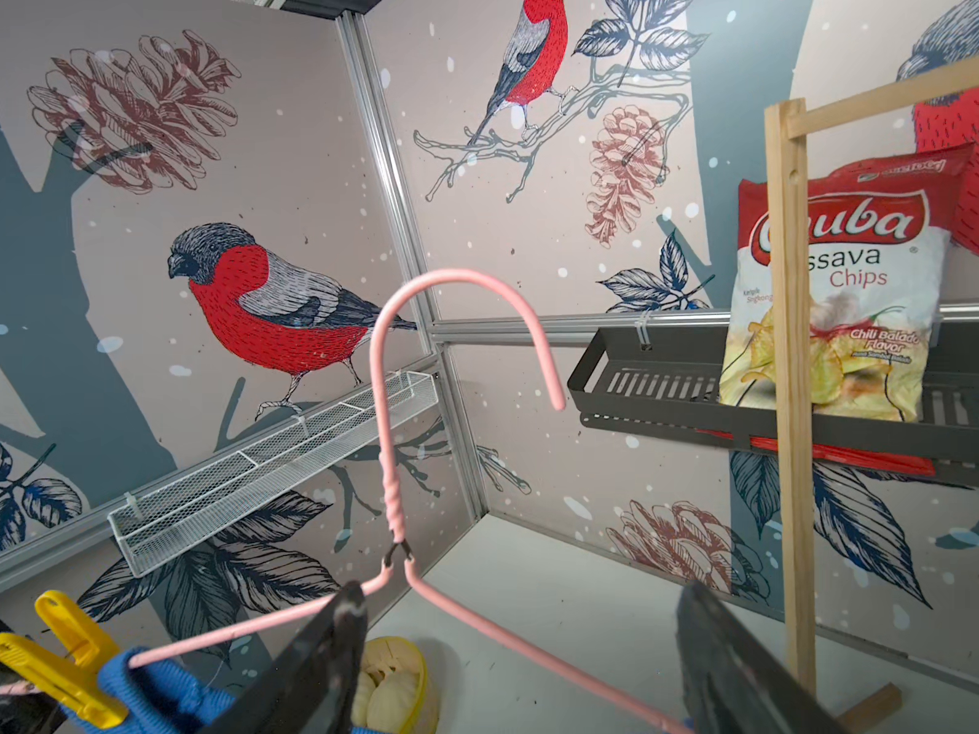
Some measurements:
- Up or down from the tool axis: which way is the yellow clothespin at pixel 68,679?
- down
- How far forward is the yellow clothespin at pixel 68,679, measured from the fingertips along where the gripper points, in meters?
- 0.027 meters
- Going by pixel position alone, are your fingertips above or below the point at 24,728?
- above
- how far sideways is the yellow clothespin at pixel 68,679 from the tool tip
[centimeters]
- left 17.3 centimeters
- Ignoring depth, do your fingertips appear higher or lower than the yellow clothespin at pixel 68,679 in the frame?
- higher
